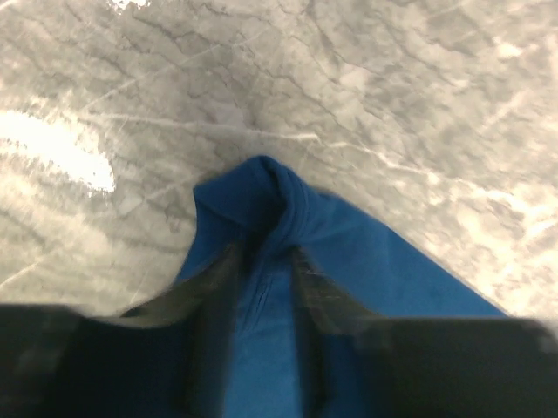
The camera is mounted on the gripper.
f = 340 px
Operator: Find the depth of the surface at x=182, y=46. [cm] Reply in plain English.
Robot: The surface at x=182, y=46 sits about 12.1 centimeters away.
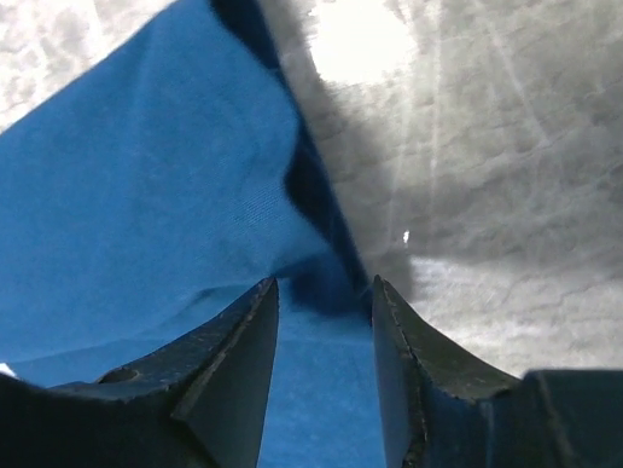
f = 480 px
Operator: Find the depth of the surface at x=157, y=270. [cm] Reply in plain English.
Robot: The surface at x=157, y=270 sits about 20.2 centimeters away.
